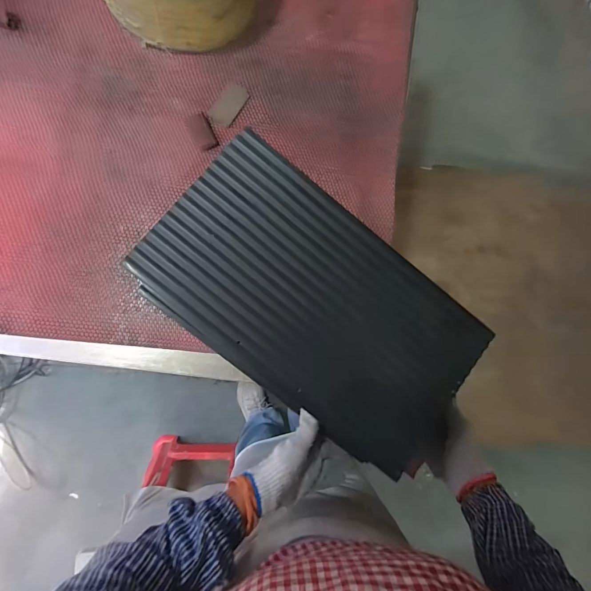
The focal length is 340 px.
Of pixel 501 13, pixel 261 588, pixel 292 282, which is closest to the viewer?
pixel 261 588

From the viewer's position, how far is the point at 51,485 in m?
1.160

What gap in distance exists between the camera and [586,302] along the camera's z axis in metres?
1.354

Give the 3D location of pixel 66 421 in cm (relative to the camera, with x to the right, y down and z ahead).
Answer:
(-81.1, 44.8, 119.2)

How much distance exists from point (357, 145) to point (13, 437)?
142.4 cm

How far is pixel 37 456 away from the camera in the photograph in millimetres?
1163

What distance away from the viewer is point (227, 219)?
432mm

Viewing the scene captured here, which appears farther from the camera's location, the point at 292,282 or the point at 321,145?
the point at 321,145

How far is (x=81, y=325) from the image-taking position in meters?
0.507

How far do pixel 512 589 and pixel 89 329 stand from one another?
627mm

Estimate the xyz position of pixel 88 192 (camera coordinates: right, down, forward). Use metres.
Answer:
(-0.329, -0.164, 0.535)

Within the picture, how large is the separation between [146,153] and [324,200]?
0.321m

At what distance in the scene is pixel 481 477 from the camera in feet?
1.570

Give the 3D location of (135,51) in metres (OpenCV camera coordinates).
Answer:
(-0.259, -0.396, 0.546)

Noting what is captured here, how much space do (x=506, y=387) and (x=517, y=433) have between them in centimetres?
18.9

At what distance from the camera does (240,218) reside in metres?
0.436

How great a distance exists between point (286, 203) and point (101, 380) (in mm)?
1131

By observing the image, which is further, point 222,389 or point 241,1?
point 222,389

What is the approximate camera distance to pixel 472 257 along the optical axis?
4.183 ft

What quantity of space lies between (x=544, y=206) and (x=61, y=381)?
188.3 centimetres

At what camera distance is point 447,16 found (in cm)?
177.0

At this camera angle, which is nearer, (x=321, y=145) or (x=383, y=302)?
(x=383, y=302)

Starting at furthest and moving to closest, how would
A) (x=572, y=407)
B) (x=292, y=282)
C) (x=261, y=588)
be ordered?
(x=572, y=407) → (x=292, y=282) → (x=261, y=588)
